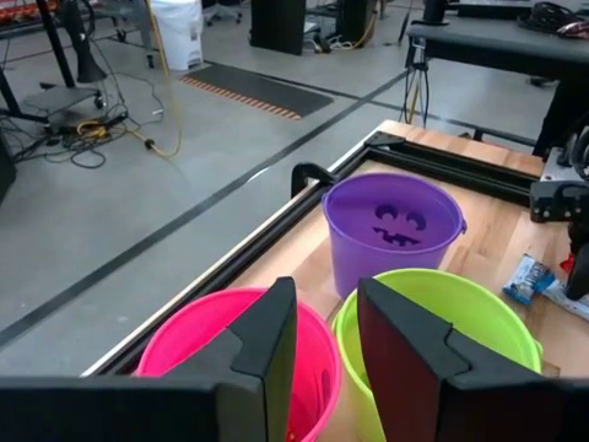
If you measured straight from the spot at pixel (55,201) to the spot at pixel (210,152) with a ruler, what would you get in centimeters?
94 centimeters
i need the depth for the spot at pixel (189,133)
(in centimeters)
281 centimeters
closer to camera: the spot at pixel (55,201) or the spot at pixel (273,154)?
the spot at pixel (55,201)
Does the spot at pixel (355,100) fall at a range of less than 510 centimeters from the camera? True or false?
true
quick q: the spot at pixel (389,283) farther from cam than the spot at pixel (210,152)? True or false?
false
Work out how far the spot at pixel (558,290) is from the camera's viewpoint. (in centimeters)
47 centimeters
